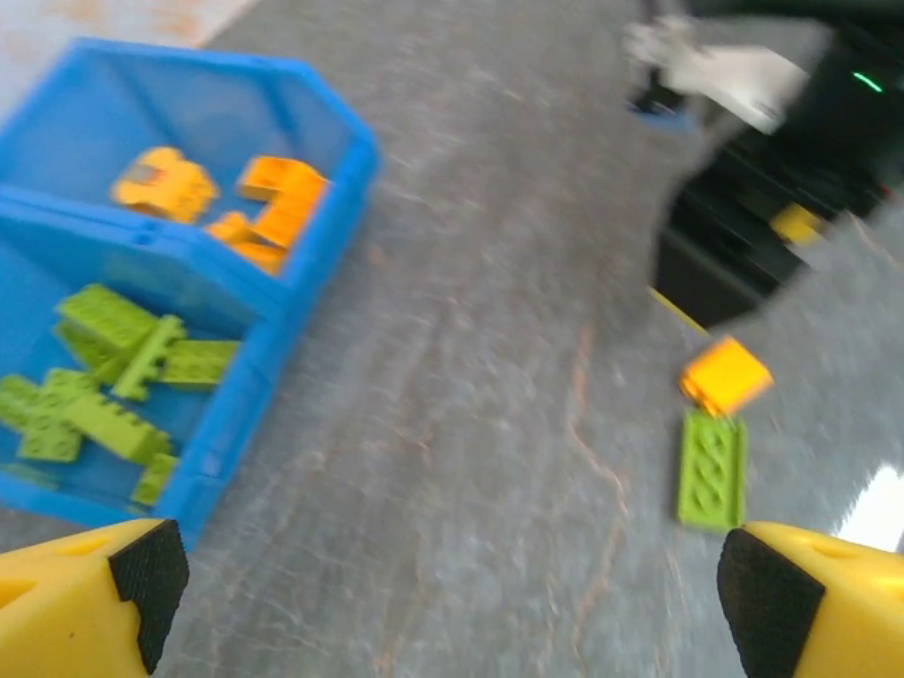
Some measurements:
- Would you say the lime green lego seen at [714, 445] is left or right of the gripper?
- Right.
- Which way, and how far, should the hand shift sideways to be centered on the green brick seen at [143, 370] in inches?
- Left 8.2 inches.
- Along the tool's pointing axis, how far past the tip is the green brick seen at [143, 370] in inches?
- 10.0 inches.
- How far does the hand need to go straight ahead to be even with the lime green lego seen at [714, 445] in inches?
- 7.6 inches.
